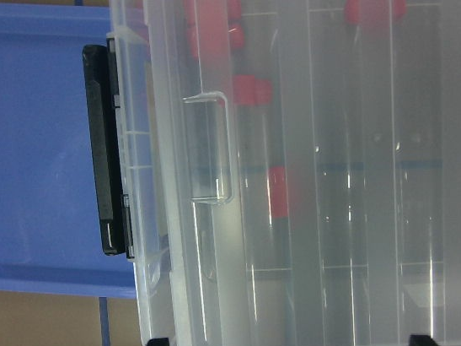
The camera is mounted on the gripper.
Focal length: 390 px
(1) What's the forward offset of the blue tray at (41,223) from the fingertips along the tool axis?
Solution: 32.8 centimeters
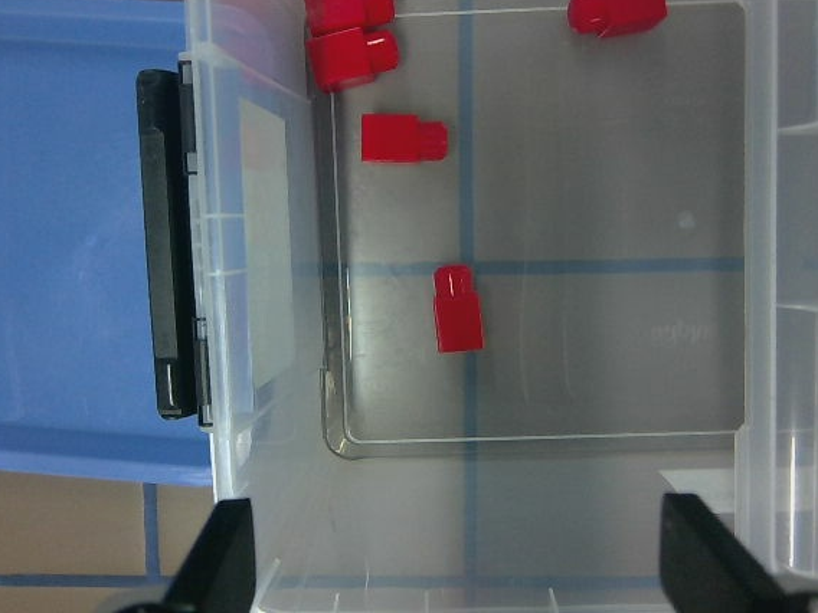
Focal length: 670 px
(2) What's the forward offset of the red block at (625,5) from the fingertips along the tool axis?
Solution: 29.1 centimeters
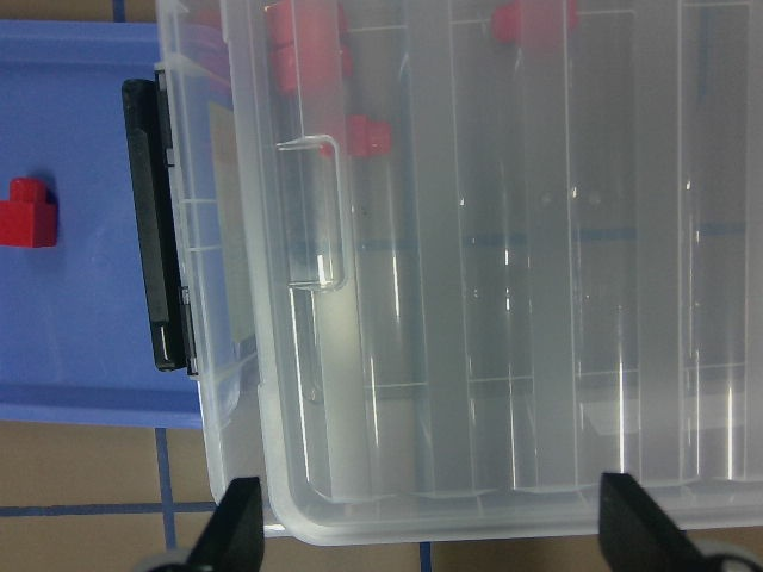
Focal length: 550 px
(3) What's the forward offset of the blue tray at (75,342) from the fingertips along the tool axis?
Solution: 33.3 centimeters
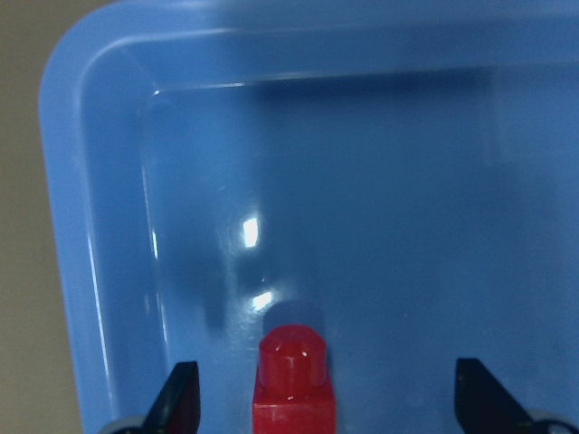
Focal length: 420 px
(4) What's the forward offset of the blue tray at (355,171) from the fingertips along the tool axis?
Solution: 2.3 centimeters
